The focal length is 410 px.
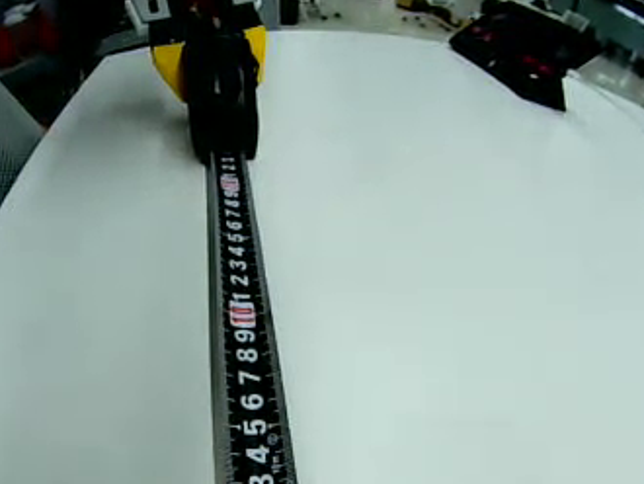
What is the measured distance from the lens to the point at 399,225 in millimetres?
228

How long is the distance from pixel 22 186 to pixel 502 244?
1.059 ft

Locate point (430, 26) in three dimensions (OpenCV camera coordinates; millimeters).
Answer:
(1082, -2164, 3567)

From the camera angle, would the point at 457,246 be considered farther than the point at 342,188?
No

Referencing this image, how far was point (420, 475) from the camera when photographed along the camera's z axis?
0.13m

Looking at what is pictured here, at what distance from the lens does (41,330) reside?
0.16 m

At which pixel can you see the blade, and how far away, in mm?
[248,389], 137 mm

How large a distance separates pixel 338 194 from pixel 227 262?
88 mm

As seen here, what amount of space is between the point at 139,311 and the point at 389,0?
193.29 inches

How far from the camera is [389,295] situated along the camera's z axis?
0.624 feet

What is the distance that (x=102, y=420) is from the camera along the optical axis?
130mm

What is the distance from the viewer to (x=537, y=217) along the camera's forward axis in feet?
0.84

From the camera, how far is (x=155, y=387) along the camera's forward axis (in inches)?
5.66

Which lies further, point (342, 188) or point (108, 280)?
point (342, 188)

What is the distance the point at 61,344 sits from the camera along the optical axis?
153 millimetres

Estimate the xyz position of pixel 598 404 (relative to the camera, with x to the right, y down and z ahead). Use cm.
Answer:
(13.9, 6.8, 15.8)

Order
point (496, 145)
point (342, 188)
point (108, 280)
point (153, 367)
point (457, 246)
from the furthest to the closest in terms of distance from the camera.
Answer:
point (496, 145) > point (342, 188) > point (457, 246) > point (108, 280) > point (153, 367)

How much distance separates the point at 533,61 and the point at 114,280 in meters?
0.55
